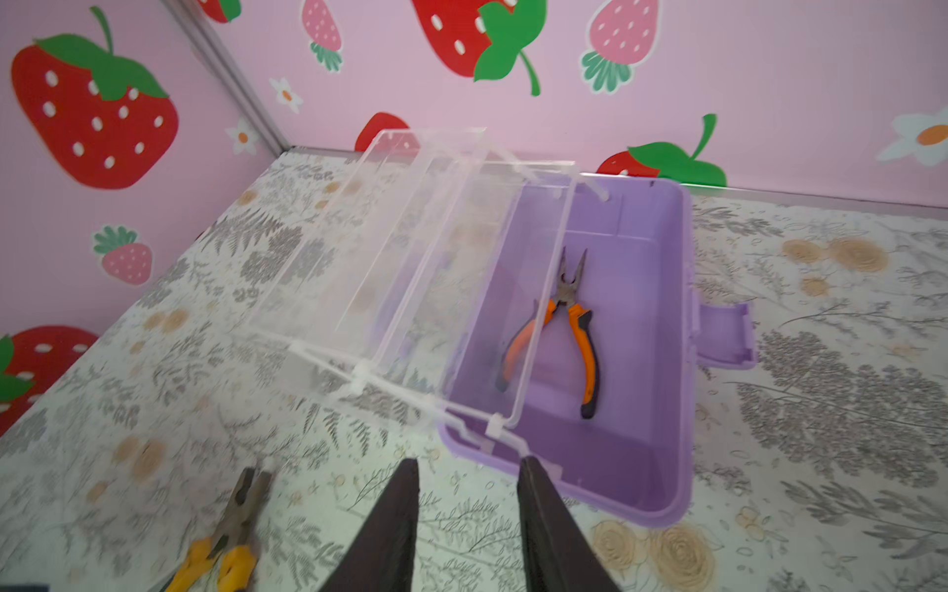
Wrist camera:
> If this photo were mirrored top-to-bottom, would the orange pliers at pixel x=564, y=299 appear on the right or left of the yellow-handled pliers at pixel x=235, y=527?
right
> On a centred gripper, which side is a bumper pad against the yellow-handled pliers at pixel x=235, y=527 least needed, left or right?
right
